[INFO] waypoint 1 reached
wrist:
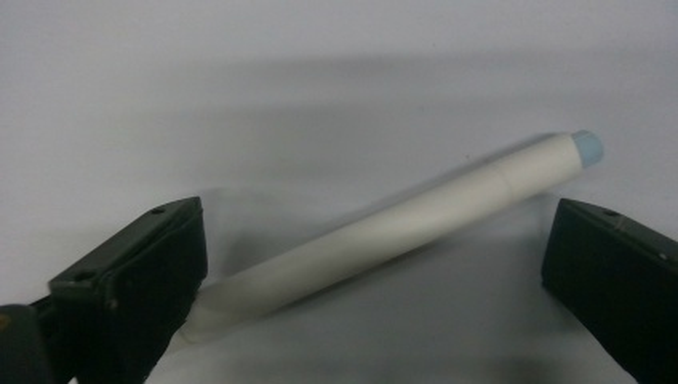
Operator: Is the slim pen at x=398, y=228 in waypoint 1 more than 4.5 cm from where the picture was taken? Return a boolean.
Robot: true
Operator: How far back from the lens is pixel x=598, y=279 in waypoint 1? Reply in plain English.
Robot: From the lens, pixel x=598, y=279 in waypoint 1 is about 6.9 cm away.
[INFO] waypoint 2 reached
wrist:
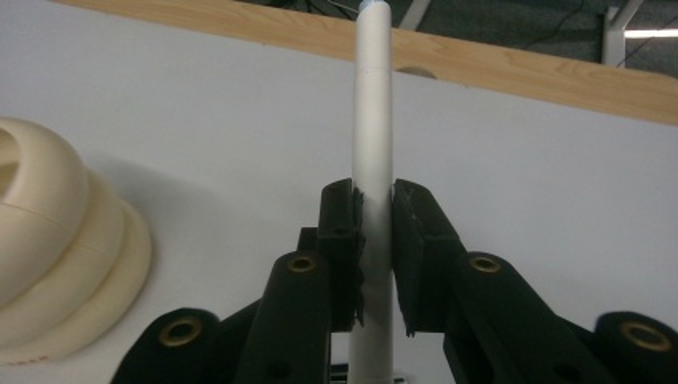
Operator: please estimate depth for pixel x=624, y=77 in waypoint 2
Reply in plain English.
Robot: The picture puts pixel x=624, y=77 in waypoint 2 at a depth of 33.5 cm.
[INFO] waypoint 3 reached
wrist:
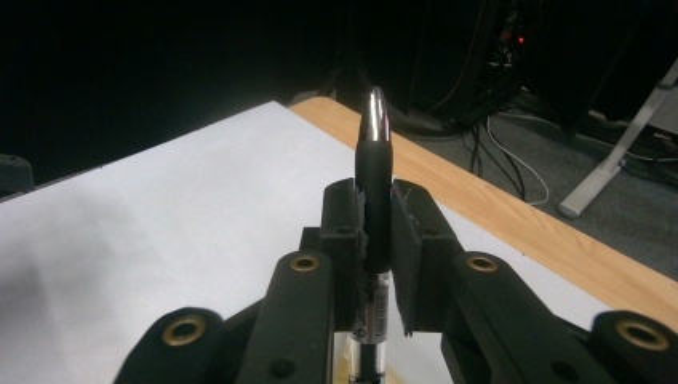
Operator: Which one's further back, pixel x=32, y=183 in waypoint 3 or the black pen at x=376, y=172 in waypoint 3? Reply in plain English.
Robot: Of pixel x=32, y=183 in waypoint 3 and the black pen at x=376, y=172 in waypoint 3, the one sitting further away is pixel x=32, y=183 in waypoint 3.
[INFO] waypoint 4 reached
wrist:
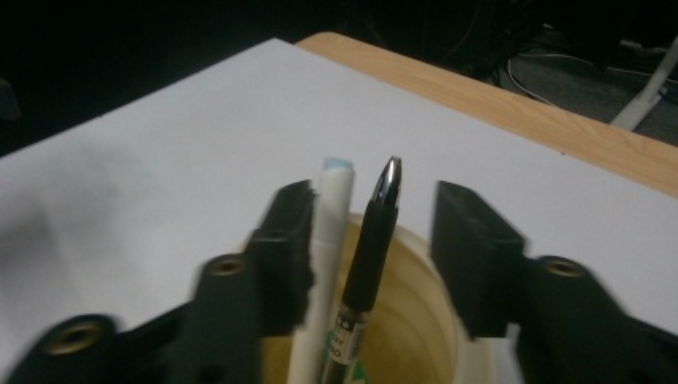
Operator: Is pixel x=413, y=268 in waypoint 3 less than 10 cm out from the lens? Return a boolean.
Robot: true
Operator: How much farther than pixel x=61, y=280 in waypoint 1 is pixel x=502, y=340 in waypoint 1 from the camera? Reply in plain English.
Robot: Relative to the camera, pixel x=502, y=340 in waypoint 1 is deeper than pixel x=61, y=280 in waypoint 1 by 3.9 cm.
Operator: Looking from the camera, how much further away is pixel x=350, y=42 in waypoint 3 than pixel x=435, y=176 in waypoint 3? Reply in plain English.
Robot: The extra depth of pixel x=350, y=42 in waypoint 3 over pixel x=435, y=176 in waypoint 3 is 97.2 cm.
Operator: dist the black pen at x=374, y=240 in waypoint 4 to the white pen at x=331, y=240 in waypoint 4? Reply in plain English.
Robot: The segment joining the black pen at x=374, y=240 in waypoint 4 and the white pen at x=331, y=240 in waypoint 4 has a length of 1.3 cm.
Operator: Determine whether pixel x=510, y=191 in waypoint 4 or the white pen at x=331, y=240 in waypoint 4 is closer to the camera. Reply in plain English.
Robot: Weighing pixel x=510, y=191 in waypoint 4 against the white pen at x=331, y=240 in waypoint 4 for camera distance, the nearer is the white pen at x=331, y=240 in waypoint 4.
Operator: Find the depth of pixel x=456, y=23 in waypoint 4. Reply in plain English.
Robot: The depth of pixel x=456, y=23 in waypoint 4 is 131.4 cm.
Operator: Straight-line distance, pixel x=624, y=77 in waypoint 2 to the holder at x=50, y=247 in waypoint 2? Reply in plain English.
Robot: In the real scene, pixel x=624, y=77 in waypoint 2 and the holder at x=50, y=247 in waypoint 2 are separated by 46.1 cm, point to point.
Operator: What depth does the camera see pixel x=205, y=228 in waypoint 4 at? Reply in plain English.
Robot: The camera depth at pixel x=205, y=228 in waypoint 4 is 26.5 cm.
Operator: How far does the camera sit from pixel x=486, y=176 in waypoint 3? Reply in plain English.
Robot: The range from the camera to pixel x=486, y=176 in waypoint 3 is 142.9 cm.
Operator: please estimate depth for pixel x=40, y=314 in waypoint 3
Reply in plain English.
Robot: The range from the camera to pixel x=40, y=314 in waypoint 3 is 27.1 cm.
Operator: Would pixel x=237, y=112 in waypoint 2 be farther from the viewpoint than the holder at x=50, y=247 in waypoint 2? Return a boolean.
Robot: true
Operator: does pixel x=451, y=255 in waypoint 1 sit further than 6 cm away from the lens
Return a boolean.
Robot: true
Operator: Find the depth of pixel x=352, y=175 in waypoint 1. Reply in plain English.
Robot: The camera sees pixel x=352, y=175 in waypoint 1 at a depth of 10.6 cm.
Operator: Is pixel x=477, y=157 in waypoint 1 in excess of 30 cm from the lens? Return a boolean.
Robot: false
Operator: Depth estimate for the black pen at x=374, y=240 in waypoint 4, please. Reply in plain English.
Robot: In camera coordinates, the black pen at x=374, y=240 in waypoint 4 has a depth of 10.7 cm.
